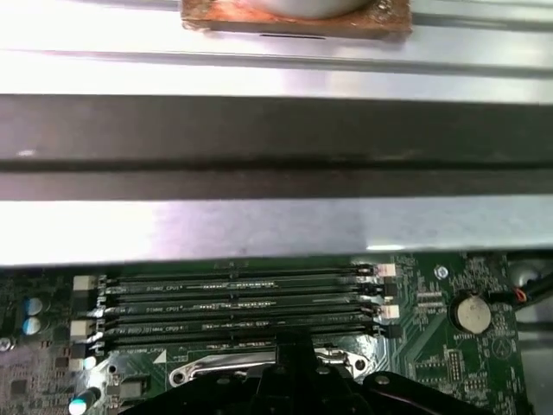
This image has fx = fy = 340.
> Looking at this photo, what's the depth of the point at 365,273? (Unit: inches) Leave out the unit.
7.3
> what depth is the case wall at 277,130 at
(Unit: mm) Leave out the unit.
39
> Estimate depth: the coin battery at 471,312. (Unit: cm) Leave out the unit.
18.7
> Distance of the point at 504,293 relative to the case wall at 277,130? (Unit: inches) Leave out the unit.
8.3
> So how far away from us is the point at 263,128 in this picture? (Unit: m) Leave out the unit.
0.038
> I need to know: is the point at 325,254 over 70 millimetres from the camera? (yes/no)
no
